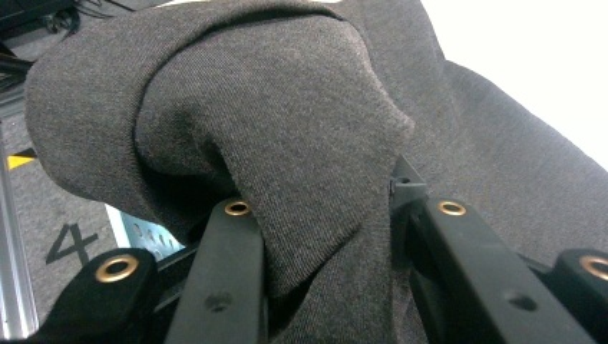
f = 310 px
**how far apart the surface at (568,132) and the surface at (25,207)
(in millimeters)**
1273

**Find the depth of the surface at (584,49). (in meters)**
0.344

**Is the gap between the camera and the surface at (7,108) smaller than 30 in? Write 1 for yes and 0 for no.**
0

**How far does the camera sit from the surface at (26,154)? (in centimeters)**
99.2

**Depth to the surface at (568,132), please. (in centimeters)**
29.8

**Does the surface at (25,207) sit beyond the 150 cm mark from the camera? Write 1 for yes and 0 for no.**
0

